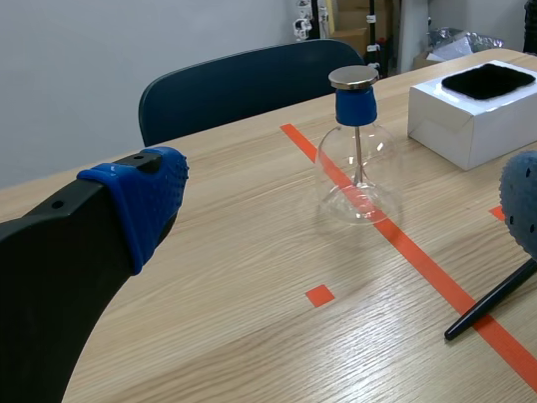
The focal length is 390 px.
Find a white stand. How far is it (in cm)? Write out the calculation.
Pixel: (414, 20)
Edge pixels: (400, 28), (427, 29)
Span in the image = √((427 − 400)² + (29 − 28)²) = 27 px
Physical span ≈ 16.4 cm
Distance = focal length × physical span / span in the image = 390 × 16.4 / 27 = 236.9 cm
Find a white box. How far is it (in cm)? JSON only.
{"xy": [467, 130], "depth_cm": 45.4}
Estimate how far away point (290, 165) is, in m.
0.528
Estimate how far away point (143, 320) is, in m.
0.340
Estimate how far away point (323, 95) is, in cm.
75.1
